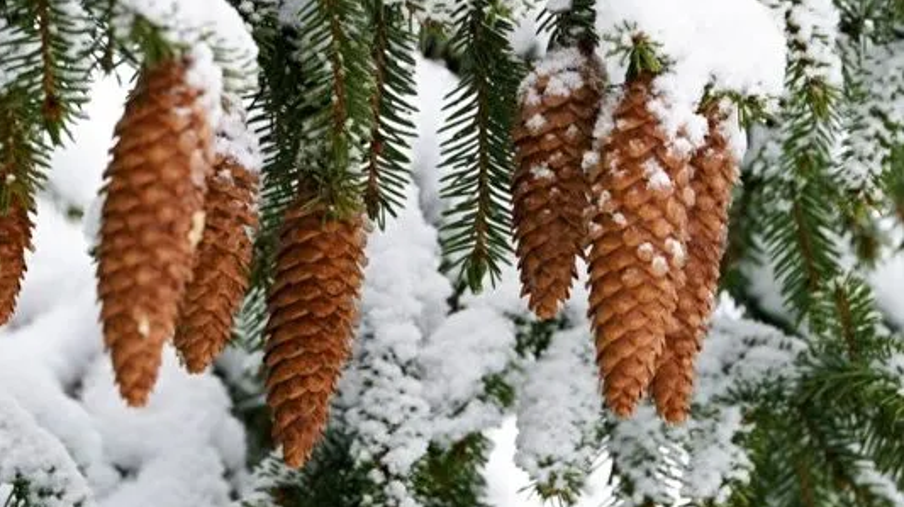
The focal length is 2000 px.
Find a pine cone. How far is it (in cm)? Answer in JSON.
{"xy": [151, 221], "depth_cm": 65.3}
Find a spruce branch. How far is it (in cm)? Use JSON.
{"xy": [479, 138], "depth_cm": 88.0}
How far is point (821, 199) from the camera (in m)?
1.096
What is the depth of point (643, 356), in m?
0.761
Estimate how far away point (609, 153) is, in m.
0.775
